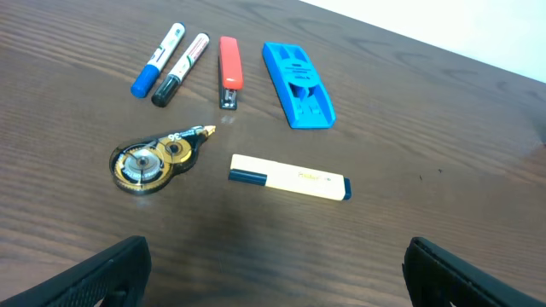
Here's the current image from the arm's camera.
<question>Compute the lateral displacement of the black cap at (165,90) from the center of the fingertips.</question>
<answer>109 millimeters left.</answer>
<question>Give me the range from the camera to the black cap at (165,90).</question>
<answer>Maybe 277 millimeters.</answer>
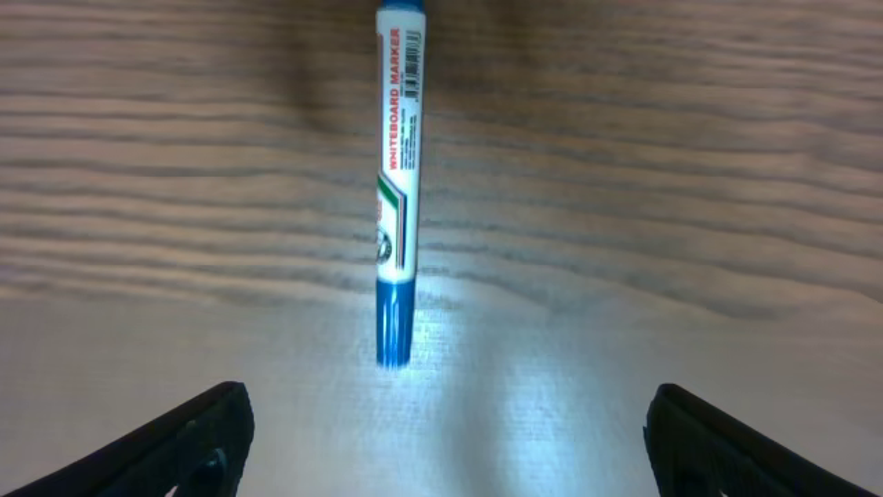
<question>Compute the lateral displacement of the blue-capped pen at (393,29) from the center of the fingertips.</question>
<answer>15 millimeters left.</answer>
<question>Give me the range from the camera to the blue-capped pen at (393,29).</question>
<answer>Maybe 140 millimeters.</answer>
